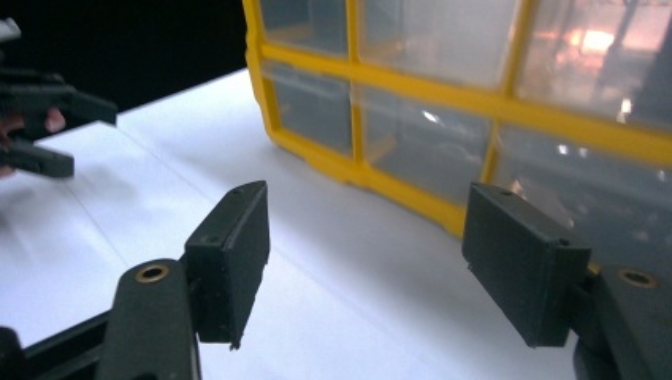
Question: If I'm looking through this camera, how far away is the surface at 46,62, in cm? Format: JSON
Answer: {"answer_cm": 97}

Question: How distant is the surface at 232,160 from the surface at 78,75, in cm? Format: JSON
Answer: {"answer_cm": 96}

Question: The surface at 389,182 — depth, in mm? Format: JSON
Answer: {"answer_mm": 307}

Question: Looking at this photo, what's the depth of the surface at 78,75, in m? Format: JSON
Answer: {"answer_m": 1.03}

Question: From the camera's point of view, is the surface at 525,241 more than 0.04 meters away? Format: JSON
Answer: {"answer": true}

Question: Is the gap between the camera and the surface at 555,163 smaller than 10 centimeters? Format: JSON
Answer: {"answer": false}

